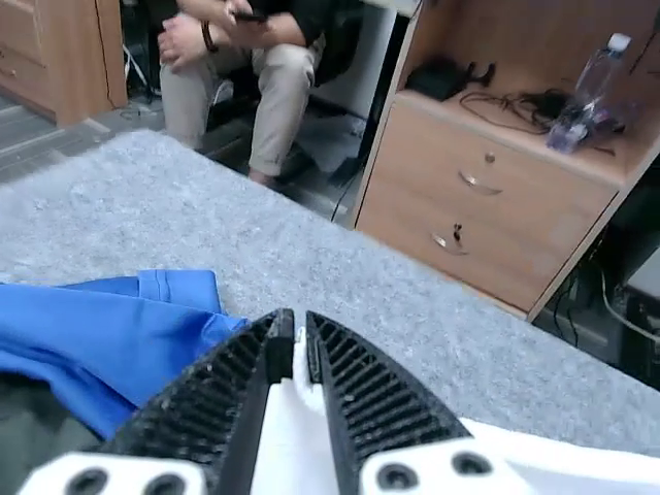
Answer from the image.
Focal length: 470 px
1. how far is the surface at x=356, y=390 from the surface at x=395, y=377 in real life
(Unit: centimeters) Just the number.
0.9
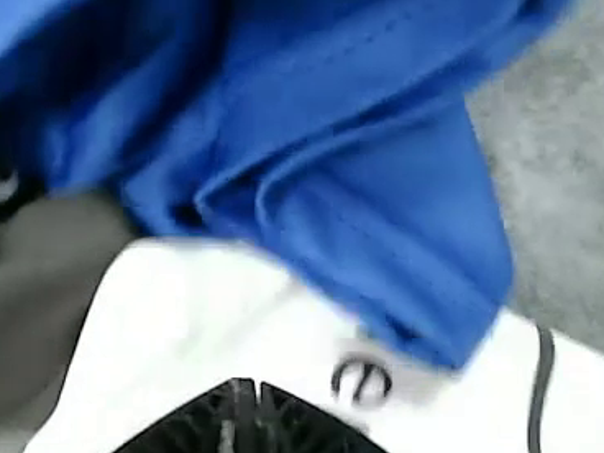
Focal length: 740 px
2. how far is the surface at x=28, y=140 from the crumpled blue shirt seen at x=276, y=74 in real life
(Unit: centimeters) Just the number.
4.7
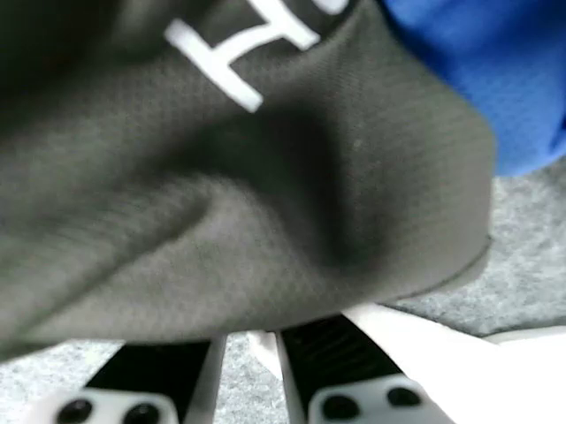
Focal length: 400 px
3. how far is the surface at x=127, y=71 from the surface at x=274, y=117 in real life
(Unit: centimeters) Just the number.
2.6
